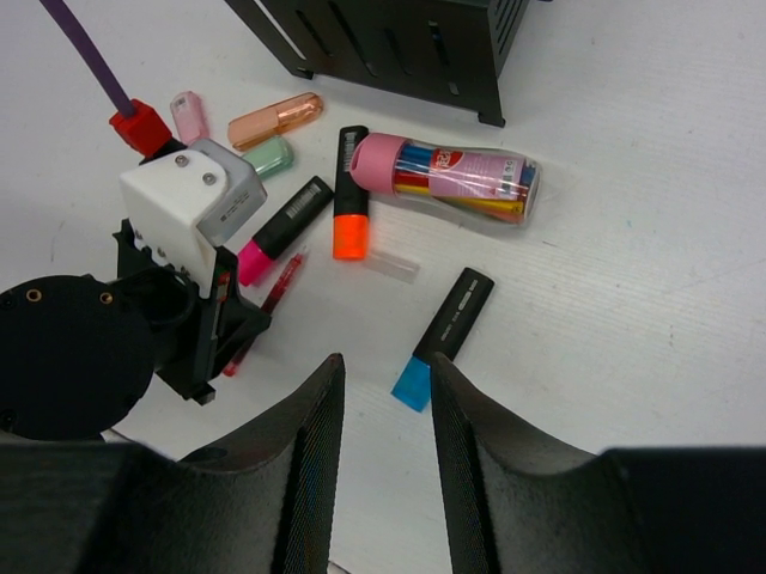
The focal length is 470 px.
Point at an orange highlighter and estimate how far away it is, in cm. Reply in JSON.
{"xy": [352, 200], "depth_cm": 35.2}
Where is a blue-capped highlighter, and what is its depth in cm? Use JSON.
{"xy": [453, 322], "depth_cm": 32.4}
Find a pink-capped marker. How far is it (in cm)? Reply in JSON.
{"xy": [187, 113], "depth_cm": 40.9}
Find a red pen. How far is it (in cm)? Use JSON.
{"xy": [278, 292], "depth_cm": 37.5}
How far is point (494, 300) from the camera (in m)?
0.331
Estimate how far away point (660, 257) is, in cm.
30.3
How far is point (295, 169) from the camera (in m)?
0.387
